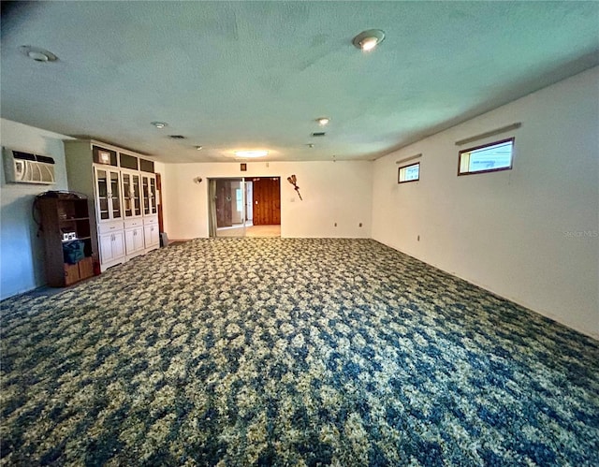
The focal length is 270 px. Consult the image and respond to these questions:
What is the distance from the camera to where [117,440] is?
1.41 m

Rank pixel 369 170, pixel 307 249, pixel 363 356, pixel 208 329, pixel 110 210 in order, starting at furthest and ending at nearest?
1. pixel 369 170
2. pixel 307 249
3. pixel 110 210
4. pixel 208 329
5. pixel 363 356

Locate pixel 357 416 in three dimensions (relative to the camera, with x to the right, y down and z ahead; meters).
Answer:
(0.34, 1.08, 1.57)

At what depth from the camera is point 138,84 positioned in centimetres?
257

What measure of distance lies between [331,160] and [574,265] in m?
6.28

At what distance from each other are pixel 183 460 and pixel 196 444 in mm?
94

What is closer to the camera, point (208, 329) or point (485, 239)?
point (208, 329)

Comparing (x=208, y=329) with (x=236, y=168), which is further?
(x=236, y=168)

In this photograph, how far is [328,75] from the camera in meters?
2.44

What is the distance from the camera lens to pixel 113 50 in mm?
1975

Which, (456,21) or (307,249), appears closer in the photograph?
(456,21)

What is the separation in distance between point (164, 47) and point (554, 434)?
344cm

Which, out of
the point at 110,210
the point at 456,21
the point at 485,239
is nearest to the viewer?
the point at 456,21

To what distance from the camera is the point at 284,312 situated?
9.85 ft

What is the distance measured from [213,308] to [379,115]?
3.31 metres

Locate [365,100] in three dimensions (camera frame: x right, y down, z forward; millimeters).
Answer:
(764, -1538, 3090)

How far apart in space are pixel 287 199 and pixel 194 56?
631 centimetres

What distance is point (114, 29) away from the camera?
5.71 feet

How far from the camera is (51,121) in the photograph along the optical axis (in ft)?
12.1

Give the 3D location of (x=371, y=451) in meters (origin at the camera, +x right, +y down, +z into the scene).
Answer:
(0.36, 1.10, 1.34)

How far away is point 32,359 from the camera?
2.13 metres

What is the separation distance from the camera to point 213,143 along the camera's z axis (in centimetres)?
534

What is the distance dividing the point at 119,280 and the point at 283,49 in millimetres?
4108
